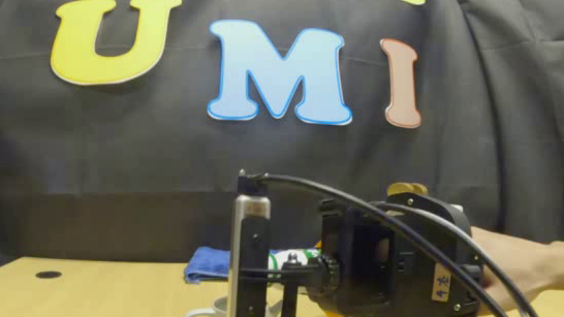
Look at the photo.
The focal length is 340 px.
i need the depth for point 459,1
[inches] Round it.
42

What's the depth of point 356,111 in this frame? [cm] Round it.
89

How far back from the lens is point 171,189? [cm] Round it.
73

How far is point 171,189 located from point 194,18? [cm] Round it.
53

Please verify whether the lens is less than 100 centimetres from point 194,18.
yes

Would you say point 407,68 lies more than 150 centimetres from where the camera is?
no

